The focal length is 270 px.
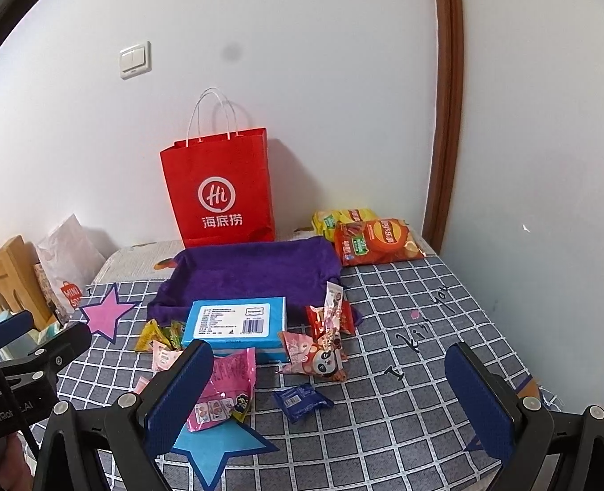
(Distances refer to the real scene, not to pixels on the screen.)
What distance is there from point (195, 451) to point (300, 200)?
62.0cm

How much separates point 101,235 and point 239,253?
501 mm

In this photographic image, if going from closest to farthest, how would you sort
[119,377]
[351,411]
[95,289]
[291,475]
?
[291,475] → [351,411] → [119,377] → [95,289]

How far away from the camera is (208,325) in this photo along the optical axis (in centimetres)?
38.0

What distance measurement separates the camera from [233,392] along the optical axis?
29.9cm

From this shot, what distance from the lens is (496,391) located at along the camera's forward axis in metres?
0.06

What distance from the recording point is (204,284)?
547 mm

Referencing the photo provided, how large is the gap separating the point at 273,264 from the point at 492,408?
543 mm

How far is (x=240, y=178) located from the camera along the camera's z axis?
1.818 feet

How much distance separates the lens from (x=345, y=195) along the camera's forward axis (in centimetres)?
73.6

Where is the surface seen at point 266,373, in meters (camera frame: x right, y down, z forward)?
(-0.054, 0.184, 0.365)

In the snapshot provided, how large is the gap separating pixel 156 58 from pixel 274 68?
0.30 metres

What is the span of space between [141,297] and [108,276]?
0.601ft

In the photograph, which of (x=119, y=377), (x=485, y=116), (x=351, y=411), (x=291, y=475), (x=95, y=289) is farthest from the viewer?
(x=95, y=289)

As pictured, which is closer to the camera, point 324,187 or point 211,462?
point 211,462

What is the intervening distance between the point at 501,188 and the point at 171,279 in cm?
74.2

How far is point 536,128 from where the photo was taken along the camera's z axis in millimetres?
348

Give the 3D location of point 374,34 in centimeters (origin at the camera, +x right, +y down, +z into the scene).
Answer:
(16.2, -52.8, 51.5)

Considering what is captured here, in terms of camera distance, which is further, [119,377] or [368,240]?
[368,240]

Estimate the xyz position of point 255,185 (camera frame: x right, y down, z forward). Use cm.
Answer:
(-9.9, -12.7, 56.8)

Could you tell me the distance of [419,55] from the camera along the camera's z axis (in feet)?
1.79

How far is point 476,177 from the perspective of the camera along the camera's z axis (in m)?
0.58

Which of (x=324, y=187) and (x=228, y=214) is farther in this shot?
(x=324, y=187)
